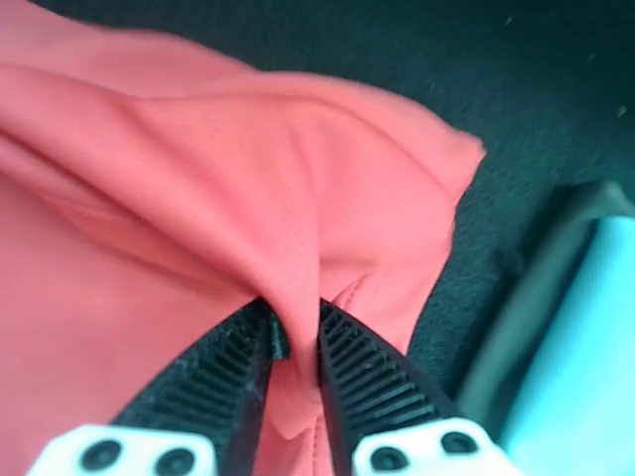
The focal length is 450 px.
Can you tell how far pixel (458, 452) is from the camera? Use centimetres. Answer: Pixel (458, 452) has a depth from the camera of 7.7 cm.
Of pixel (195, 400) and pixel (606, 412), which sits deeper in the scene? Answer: Of pixel (195, 400) and pixel (606, 412), the more remote from the camera is pixel (606, 412).
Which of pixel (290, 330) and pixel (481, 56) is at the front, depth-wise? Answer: Checking pixel (290, 330) against pixel (481, 56), the one with less depth is pixel (290, 330).
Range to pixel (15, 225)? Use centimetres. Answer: Pixel (15, 225) has a depth from the camera of 15.0 cm.
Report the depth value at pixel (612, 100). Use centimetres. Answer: The range from the camera to pixel (612, 100) is 16.9 cm.
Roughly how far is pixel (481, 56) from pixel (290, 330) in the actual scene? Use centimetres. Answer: From pixel (481, 56) to pixel (290, 330) it is 12.2 cm.
